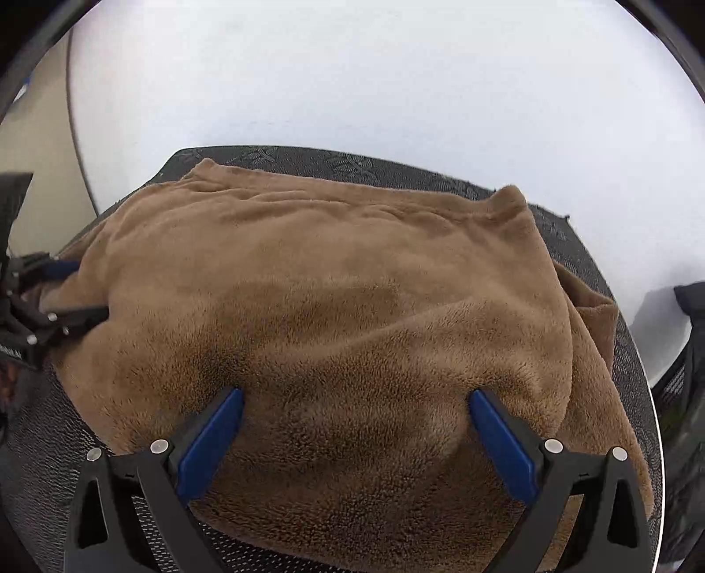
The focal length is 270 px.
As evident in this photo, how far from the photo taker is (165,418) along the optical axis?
0.095 m

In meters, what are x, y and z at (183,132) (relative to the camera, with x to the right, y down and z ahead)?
(-0.413, -0.402, 0.462)

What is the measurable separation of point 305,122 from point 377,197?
1.024ft

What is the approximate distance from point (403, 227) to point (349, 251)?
0.186ft

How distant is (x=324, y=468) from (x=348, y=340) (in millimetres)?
59

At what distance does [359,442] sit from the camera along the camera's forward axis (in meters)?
0.097

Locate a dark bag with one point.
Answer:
[692, 309]

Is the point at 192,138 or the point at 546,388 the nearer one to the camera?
the point at 546,388

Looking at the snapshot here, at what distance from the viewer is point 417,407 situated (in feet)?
0.345

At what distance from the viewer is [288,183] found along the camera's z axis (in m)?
0.258

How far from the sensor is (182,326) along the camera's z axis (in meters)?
0.125

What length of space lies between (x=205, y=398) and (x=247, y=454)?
34mm

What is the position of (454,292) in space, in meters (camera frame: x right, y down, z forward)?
(0.057, -0.005, 0.150)

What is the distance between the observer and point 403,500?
3.26 inches

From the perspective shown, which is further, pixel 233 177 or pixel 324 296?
pixel 233 177

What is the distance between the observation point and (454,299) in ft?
0.476

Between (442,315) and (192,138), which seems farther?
(192,138)

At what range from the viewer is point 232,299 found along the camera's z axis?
0.138 m
